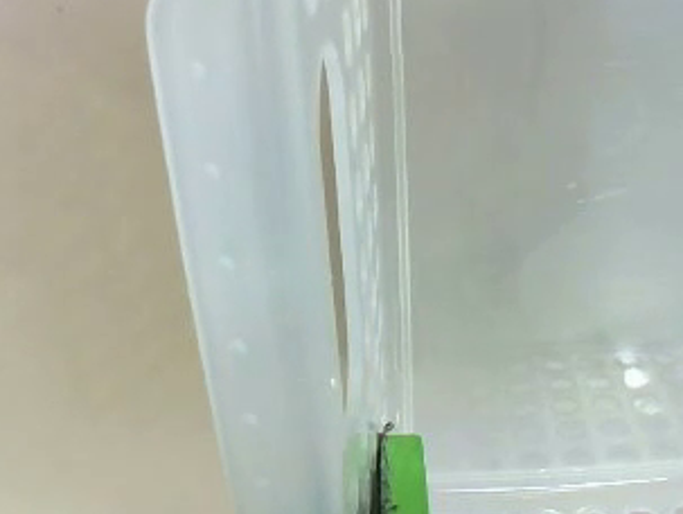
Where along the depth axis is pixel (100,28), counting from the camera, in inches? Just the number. 6.6
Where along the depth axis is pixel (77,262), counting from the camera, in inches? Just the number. 7.9
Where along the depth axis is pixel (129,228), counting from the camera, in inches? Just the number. 7.6
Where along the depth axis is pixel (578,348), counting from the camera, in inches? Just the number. 7.7
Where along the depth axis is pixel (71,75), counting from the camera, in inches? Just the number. 6.9
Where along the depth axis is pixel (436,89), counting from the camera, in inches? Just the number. 6.6
